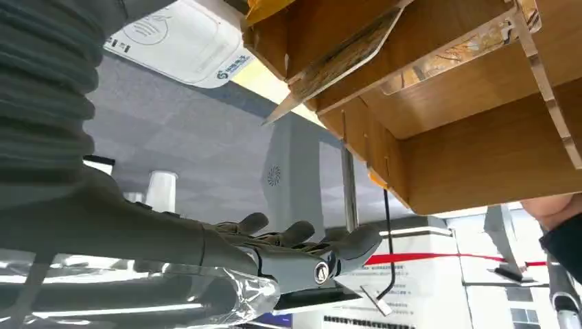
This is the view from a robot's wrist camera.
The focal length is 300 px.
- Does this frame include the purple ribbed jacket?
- no
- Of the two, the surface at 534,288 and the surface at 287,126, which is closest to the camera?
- the surface at 287,126
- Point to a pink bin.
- can't see any pink bin
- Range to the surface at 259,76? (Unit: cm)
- around 28.2 centimetres
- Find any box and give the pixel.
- 466,144
